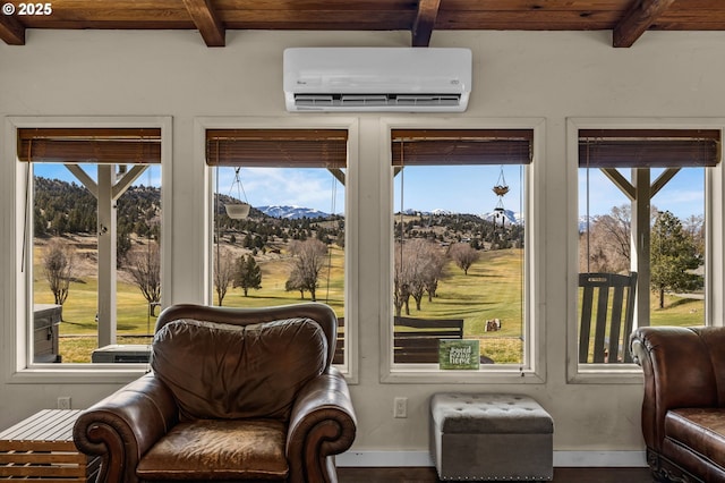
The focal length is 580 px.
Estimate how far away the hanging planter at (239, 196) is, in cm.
347.1
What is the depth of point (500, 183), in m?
3.471
